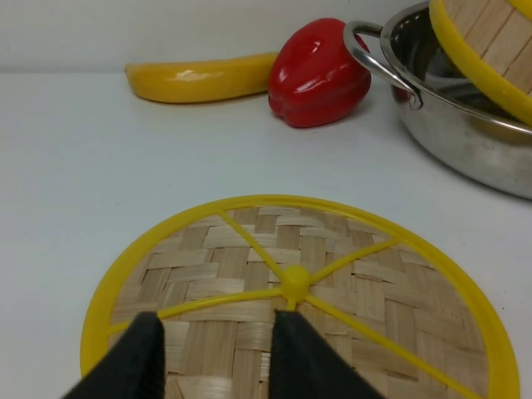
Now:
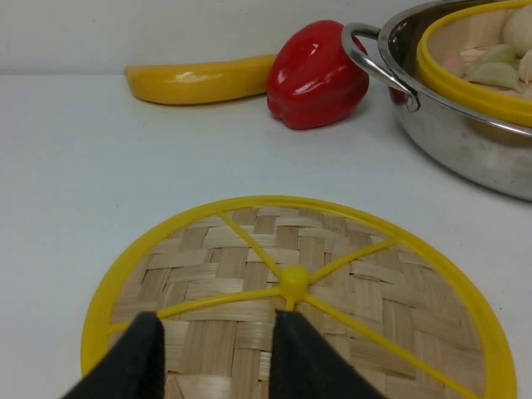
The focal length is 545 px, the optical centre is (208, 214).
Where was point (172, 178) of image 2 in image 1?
[173, 177]
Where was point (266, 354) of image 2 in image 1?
[266, 355]
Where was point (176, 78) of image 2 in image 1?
[177, 76]
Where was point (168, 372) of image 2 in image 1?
[168, 373]
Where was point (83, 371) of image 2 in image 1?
[83, 371]
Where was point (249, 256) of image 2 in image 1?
[250, 256]
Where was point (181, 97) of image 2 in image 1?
[182, 95]
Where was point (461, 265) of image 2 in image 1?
[464, 265]
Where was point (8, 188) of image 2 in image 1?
[8, 187]
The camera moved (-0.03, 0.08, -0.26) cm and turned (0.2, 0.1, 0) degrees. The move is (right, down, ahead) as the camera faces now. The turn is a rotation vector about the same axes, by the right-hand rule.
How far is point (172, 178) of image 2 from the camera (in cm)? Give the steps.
Same point in image 1: (173, 177)
Lens distortion: small
Corrected for the turn = (173, 177) rotated by (-0.2, -0.1, 0) degrees = (172, 179)
Disparity in y = 179 - 178 = 1 px, too small to triangulate
Depth ≈ 41.7 cm
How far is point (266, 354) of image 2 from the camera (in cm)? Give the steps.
Same point in image 1: (266, 355)
Lens distortion: small
Corrected for the turn = (266, 355) rotated by (-0.2, -0.1, 0) degrees = (265, 357)
Disparity in y = 357 - 354 = 3 px, too small to triangulate
Depth ≈ 26.7 cm
